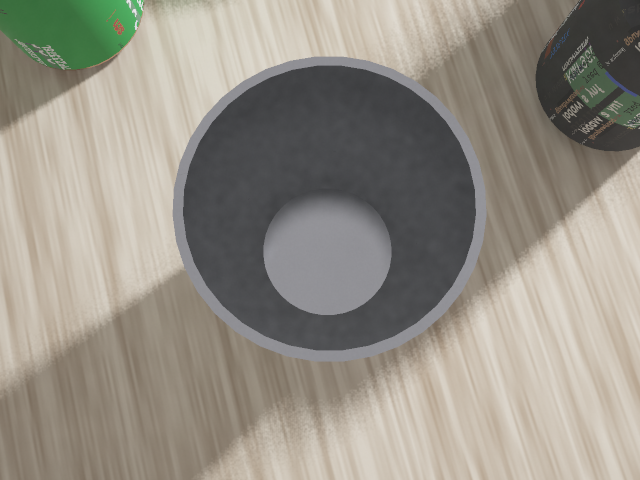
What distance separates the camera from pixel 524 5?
276 millimetres

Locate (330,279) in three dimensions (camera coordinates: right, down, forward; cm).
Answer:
(0.5, 1.7, 25.0)

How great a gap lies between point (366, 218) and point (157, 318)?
103 millimetres

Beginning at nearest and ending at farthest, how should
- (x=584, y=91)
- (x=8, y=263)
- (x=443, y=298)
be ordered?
(x=443, y=298) < (x=584, y=91) < (x=8, y=263)

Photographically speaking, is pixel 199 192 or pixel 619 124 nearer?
pixel 199 192

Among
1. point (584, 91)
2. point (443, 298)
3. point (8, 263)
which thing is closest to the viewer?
point (443, 298)

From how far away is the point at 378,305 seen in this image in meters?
0.220

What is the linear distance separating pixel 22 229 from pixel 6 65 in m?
0.082

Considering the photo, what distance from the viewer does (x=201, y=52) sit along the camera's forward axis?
27.3cm

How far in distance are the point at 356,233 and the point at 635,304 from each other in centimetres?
12.8

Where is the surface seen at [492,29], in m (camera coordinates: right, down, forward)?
(0.084, -0.102, 0.274)

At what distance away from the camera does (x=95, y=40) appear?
25.2cm

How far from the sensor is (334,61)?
0.170 m

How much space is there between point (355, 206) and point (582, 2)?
0.121 metres

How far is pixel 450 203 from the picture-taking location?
0.595ft

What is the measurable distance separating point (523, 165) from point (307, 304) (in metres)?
0.119

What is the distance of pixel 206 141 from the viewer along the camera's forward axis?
169 mm

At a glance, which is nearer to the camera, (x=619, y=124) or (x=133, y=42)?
(x=619, y=124)

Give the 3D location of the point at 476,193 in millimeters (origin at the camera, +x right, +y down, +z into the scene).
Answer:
(45, -13, 163)

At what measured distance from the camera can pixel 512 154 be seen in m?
0.263

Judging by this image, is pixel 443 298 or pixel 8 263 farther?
pixel 8 263

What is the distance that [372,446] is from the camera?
242mm

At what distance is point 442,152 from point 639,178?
5.41 inches
